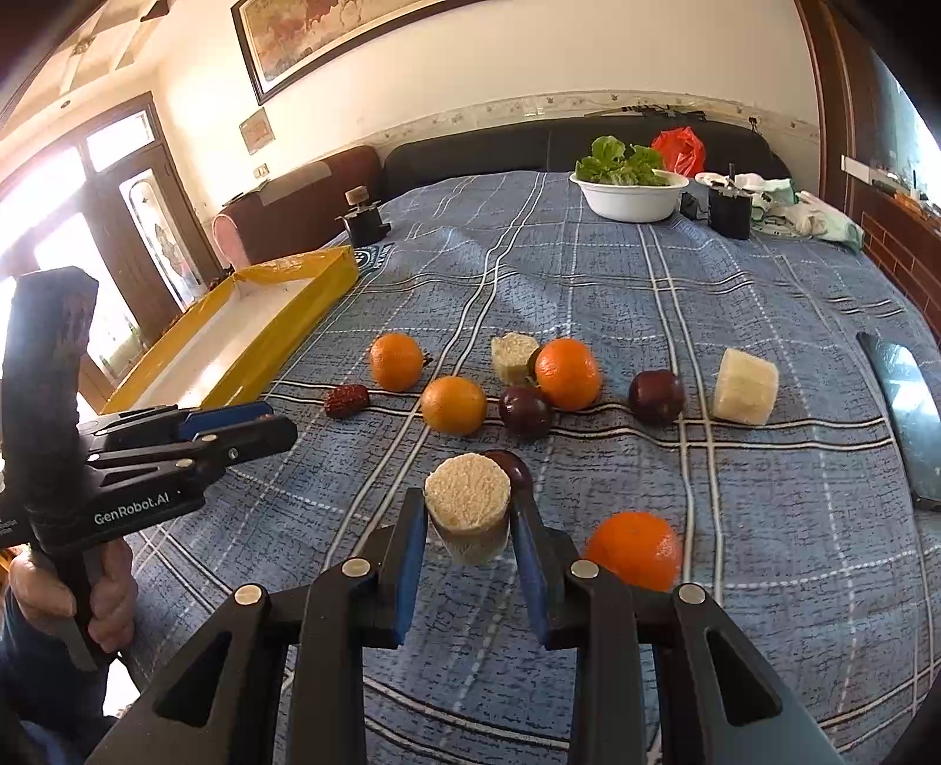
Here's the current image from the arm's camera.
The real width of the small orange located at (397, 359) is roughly 0.03 meters.
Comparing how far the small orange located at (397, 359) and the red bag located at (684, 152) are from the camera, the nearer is the small orange.
